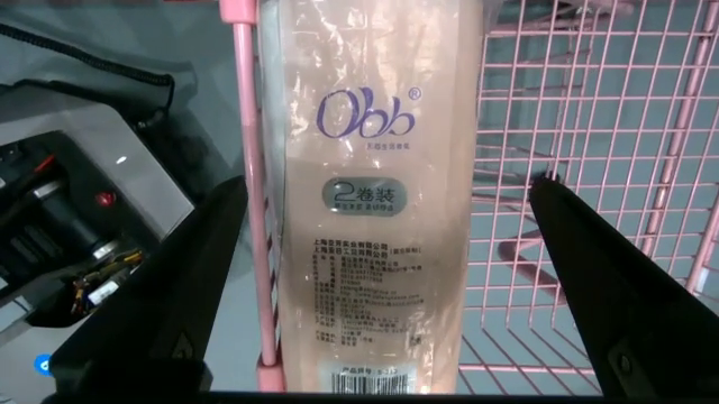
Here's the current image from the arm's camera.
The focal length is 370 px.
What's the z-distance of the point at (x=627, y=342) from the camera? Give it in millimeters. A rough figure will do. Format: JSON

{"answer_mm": 80}

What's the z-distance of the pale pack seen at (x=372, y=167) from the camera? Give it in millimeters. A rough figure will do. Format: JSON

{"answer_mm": 122}

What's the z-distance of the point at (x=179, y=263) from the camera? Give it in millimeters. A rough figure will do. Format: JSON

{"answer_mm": 87}

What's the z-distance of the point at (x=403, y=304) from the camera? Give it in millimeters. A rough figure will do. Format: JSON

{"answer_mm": 134}

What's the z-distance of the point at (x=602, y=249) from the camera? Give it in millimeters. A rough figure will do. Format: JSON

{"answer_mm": 90}

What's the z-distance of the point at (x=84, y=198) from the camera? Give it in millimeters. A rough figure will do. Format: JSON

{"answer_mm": 654}

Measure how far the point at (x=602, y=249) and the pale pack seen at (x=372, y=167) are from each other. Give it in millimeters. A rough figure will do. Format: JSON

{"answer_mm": 68}

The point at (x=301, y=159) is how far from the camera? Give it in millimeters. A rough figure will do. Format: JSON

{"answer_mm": 125}

